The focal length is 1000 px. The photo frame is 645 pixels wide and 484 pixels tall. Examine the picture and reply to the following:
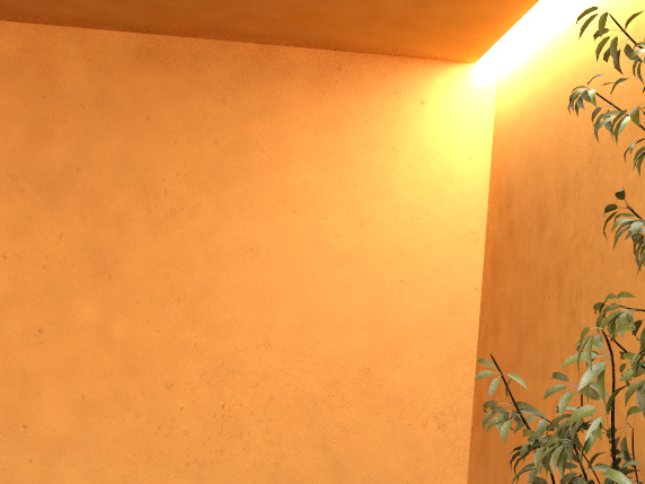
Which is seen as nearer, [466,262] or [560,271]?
[560,271]

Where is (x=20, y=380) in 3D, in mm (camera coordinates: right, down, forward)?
(-1636, 753, 5415)

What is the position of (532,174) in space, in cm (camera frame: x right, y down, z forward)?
(98, -32, 468)

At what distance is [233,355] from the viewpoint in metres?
5.49

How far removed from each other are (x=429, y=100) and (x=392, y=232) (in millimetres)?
761

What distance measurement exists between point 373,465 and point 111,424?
1.46m

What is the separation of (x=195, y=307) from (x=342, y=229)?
913mm

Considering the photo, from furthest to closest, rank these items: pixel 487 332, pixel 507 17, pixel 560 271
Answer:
pixel 487 332, pixel 507 17, pixel 560 271

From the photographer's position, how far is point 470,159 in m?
5.60

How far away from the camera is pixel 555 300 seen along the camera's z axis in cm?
415

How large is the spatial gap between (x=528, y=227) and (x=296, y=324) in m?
1.48

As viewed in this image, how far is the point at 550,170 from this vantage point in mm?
4385

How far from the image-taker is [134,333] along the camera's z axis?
546cm

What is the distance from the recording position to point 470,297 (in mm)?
5571

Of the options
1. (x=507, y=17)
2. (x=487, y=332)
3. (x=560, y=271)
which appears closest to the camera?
(x=560, y=271)

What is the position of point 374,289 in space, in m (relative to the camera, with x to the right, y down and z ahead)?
(0.29, 0.26, 5.54)

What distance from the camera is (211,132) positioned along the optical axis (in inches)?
217

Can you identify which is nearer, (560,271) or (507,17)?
(560,271)

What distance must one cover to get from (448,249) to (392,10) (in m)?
1.48

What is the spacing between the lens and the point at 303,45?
5510 mm

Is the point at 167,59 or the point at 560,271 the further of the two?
the point at 167,59

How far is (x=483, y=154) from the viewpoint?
560 centimetres

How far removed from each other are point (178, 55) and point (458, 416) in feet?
8.27
